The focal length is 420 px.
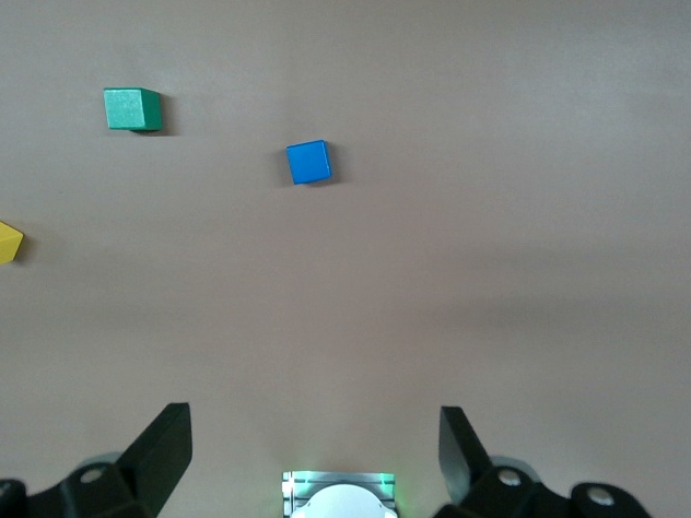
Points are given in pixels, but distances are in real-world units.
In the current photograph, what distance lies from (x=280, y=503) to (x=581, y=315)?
1.952ft

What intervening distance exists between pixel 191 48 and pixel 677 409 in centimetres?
92.0

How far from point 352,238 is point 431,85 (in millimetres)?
234

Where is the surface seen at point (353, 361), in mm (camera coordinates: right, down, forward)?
(13, 161, 667)

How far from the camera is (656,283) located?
62.9 centimetres

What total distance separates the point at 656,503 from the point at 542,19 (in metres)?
0.812

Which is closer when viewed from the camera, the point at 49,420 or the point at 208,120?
the point at 208,120

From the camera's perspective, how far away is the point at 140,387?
2.242 feet

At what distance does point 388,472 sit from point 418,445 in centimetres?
7.3

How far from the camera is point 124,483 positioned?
0.106 metres

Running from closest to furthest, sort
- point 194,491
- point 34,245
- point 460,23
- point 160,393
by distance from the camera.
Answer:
point 460,23, point 34,245, point 160,393, point 194,491

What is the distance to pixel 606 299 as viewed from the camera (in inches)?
25.05

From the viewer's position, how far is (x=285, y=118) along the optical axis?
0.578 m

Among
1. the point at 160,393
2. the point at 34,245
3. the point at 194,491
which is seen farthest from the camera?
the point at 194,491

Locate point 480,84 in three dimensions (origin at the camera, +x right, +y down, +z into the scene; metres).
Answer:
(0.181, -0.234, 0.564)

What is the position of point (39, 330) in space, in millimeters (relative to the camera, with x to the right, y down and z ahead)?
(-480, 113, 661)

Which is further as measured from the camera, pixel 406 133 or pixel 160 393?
pixel 160 393

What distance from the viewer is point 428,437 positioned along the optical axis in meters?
0.700

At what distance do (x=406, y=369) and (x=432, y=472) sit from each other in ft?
0.667

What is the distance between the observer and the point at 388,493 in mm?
729

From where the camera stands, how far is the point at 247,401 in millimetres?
687

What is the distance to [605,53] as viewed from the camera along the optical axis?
55.2 centimetres

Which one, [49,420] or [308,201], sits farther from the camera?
[49,420]
